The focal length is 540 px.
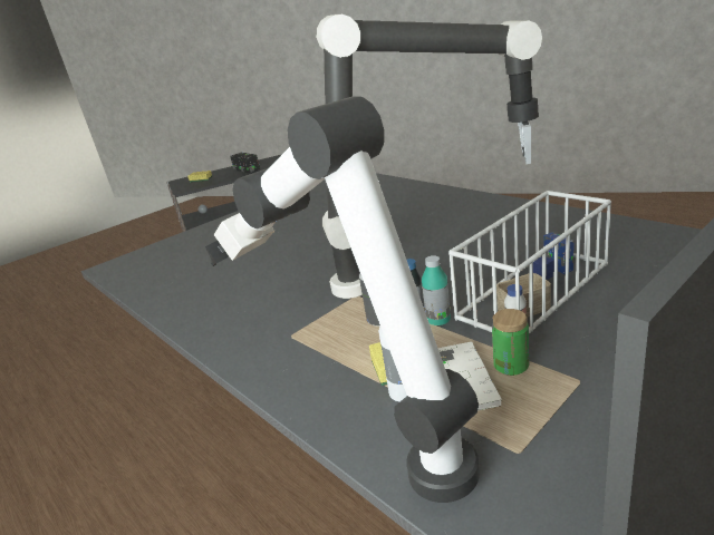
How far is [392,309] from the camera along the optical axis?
2.263 ft

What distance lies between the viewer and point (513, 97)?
4.100ft

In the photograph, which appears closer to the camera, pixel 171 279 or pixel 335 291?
pixel 335 291

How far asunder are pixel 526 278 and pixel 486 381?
332mm

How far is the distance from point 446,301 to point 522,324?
24.2cm

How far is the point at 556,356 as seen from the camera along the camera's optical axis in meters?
1.013

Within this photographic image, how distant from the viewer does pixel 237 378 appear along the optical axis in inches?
44.10

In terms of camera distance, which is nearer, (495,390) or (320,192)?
(495,390)

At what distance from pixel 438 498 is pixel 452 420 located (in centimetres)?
13.2

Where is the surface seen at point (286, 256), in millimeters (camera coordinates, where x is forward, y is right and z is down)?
(1637, -213, -32)

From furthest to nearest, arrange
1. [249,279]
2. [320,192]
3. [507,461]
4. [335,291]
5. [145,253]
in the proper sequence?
[320,192] > [145,253] > [249,279] > [335,291] > [507,461]

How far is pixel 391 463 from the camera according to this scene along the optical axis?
33.39 inches

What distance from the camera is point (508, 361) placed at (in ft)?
3.157

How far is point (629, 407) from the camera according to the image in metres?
0.376

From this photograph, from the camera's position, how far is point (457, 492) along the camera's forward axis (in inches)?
29.66

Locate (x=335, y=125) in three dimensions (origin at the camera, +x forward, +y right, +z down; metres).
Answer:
(0.625, -0.025, -0.165)

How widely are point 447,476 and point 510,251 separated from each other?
0.811 m
